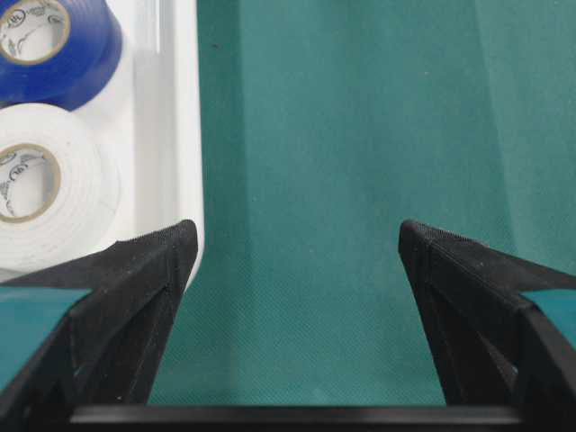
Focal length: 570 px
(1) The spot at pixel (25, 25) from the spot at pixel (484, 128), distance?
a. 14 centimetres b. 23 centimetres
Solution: b
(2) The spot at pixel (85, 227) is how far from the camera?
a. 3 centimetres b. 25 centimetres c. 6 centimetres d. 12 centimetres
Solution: b
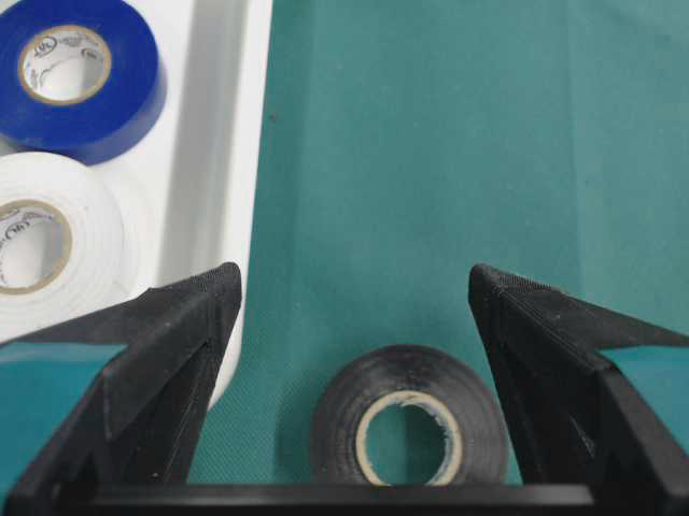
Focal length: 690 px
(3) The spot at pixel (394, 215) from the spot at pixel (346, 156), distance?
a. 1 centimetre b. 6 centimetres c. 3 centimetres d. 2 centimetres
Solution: c
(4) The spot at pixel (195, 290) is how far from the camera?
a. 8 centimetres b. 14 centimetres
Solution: b
